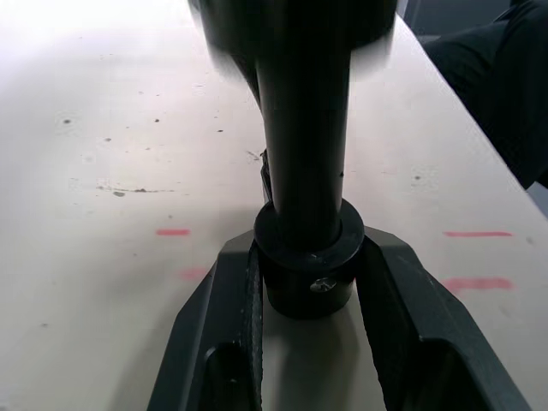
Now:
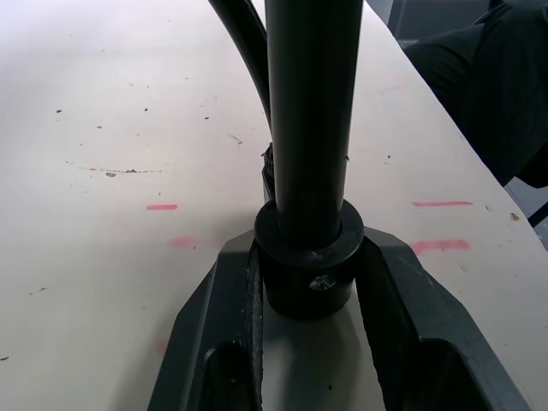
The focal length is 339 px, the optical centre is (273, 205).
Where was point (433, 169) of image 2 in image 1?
[467, 194]
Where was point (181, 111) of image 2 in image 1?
[194, 123]
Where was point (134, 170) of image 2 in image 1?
[143, 189]
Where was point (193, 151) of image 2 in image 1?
[206, 168]
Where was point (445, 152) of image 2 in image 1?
[479, 174]
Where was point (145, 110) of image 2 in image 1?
[156, 120]
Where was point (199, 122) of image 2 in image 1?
[213, 135]
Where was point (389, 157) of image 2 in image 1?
[417, 178]
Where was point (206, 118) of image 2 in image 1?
[220, 131]
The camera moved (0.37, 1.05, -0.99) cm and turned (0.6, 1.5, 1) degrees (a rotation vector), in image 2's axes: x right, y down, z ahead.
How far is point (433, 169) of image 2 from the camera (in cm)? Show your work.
Match in image 1: (467, 194)
Lens distortion: small
Without the rotation = (467, 194) rotated by (-0.6, -1.5, -1) degrees = (455, 194)
Parallax in y = 194 - 169 = 25 px
Pixels from centre = 194 - 205 = -11 px
Depth = (focal length × move down - pixels from centre × move ahead) / parallax = (339 × 1.05 - (-11) × (-0.99)) / 25 = (355.95 - 10.89) / 25 = 345.06 / 25 = 13.8 cm
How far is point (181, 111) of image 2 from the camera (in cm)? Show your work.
Match in image 1: (194, 123)
Lens distortion: small
Without the rotation = (194, 123) rotated by (-0.6, -1.5, -1) degrees = (183, 128)
Parallax in y = 128 - 111 = 17 px
Pixels from centre = 128 - 205 = -77 px
Depth = (focal length × move down - pixels from centre × move ahead) / parallax = (339 × 1.05 - (-77) × (-0.99)) / 17 = (355.95 - 76.23) / 17 = 279.72 / 17 = 16.5 cm
